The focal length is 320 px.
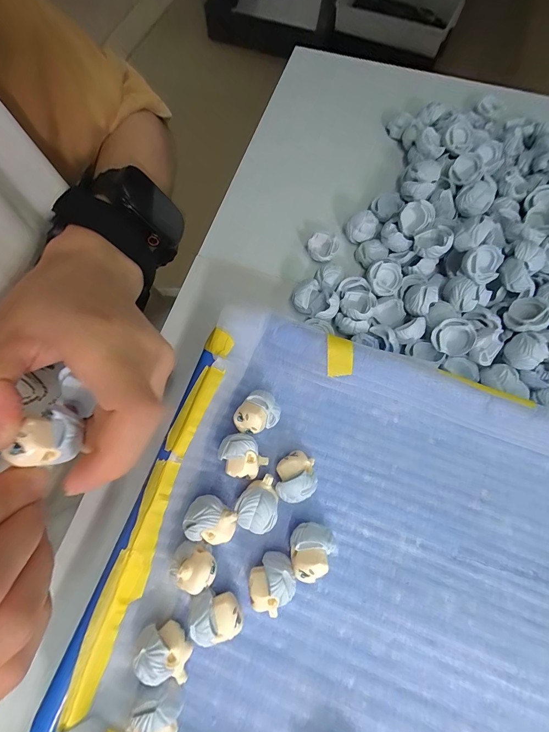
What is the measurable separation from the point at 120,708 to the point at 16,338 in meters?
0.191

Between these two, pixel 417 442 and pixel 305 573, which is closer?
pixel 305 573

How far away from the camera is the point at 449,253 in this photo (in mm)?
234

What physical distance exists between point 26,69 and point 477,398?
1.068 feet

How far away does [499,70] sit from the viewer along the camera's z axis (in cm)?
28.4

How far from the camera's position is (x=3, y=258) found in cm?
16.8

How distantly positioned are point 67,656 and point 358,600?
14.6cm

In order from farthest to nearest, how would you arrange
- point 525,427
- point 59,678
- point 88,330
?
point 525,427
point 59,678
point 88,330

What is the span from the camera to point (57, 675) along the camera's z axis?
15.0 centimetres

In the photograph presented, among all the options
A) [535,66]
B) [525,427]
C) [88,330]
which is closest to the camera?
[88,330]

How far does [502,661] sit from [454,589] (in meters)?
0.036

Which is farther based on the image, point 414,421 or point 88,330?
point 414,421

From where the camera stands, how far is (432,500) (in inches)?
7.73

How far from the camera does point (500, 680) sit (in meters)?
0.169

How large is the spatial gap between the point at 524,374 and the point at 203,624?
0.774 ft

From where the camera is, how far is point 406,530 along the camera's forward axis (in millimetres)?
191

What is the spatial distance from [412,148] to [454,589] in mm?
322

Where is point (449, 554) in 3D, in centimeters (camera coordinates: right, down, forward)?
(10.0, 10.8, 18.7)

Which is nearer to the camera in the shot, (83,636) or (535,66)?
(83,636)

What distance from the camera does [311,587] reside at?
0.183 metres

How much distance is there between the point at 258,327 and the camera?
204 mm

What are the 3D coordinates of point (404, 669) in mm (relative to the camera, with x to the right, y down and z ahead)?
(68, 158, 170)

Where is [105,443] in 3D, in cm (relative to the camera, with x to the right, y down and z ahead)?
(-6.0, 2.7, 11.3)
